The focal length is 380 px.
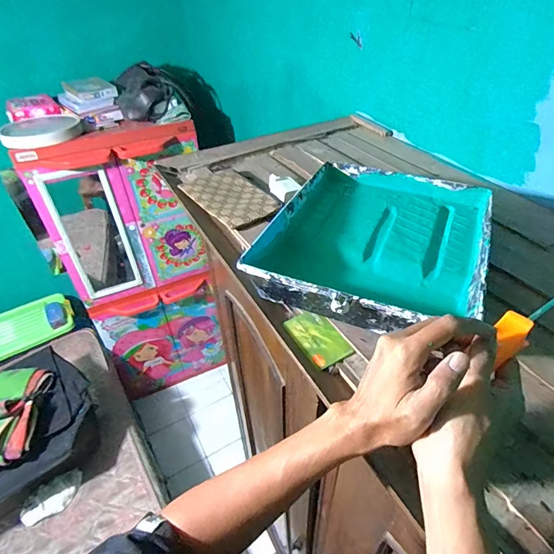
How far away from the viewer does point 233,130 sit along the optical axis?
6.052ft

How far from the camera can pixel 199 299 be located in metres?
2.262

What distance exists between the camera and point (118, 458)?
1.643 metres

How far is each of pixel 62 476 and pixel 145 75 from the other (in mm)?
1733

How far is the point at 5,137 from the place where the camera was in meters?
1.488

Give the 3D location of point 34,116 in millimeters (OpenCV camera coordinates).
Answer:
(-1033, -686, 1627)

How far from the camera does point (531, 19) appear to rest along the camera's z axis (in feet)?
2.033

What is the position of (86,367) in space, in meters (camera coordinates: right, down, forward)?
(-1.020, 0.486, 2.074)

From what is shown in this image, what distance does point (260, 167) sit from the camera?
869 millimetres

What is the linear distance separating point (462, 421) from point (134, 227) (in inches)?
70.73

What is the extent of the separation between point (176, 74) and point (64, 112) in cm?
56.2

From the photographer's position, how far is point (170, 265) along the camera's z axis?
6.547ft

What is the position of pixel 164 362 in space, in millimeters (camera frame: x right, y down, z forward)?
(-719, 549, 2466)

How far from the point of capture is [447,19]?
2.484ft

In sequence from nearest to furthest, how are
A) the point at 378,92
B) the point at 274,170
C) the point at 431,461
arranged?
the point at 431,461 → the point at 274,170 → the point at 378,92

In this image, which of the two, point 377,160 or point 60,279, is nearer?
point 377,160

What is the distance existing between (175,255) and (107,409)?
78.5cm

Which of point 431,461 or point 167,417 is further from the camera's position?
point 167,417

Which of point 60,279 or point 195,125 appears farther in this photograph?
point 60,279

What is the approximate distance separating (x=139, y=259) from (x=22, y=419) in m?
0.843

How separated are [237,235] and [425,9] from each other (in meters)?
0.639

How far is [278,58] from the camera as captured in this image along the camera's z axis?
1335 millimetres

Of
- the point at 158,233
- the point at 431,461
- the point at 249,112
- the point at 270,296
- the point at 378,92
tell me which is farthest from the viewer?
the point at 158,233
